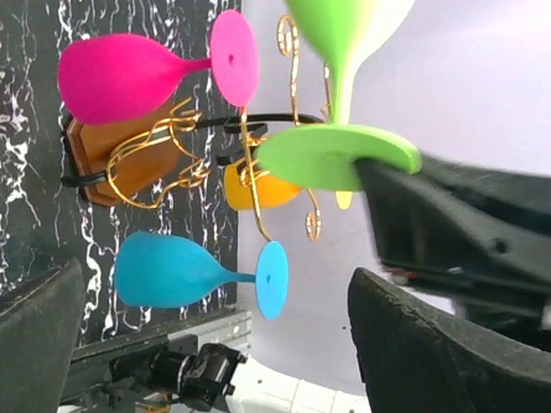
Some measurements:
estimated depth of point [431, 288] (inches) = 11
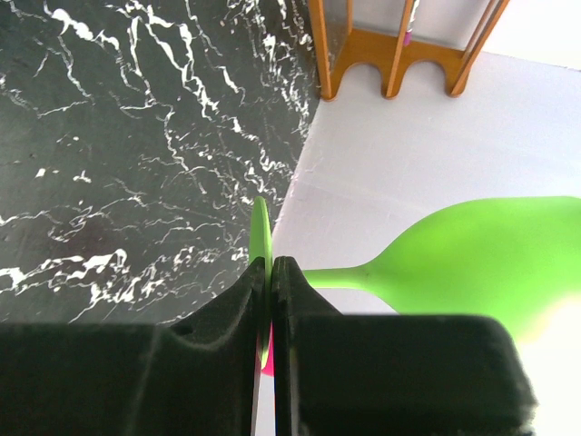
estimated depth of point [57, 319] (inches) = 11
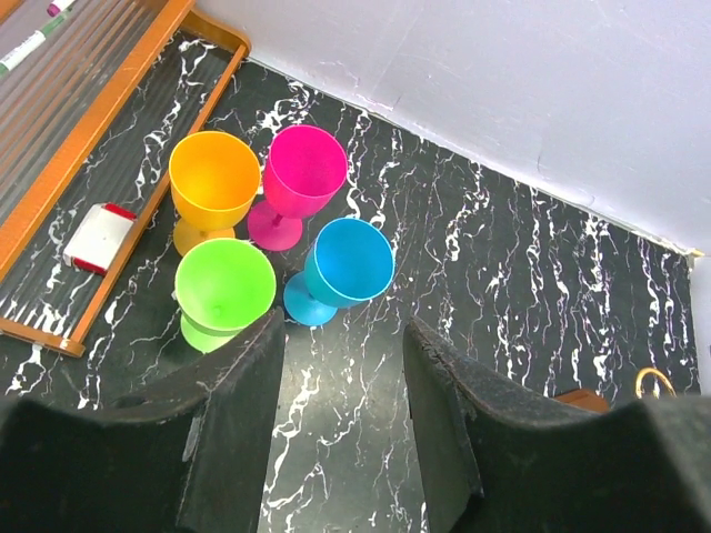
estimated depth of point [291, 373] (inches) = 21
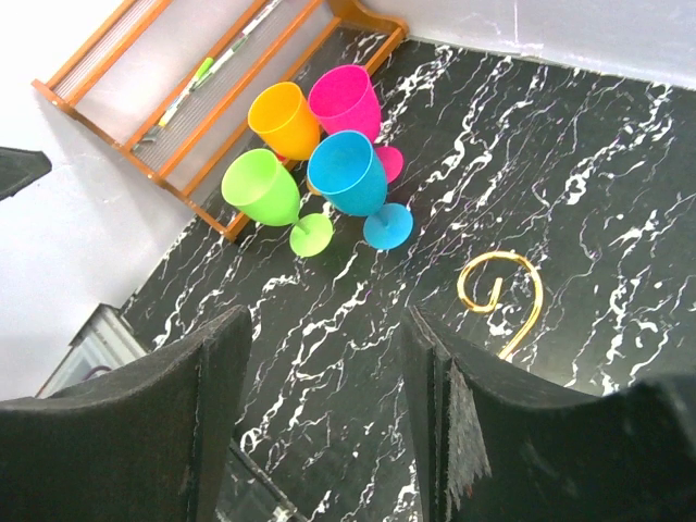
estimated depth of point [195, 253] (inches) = 30
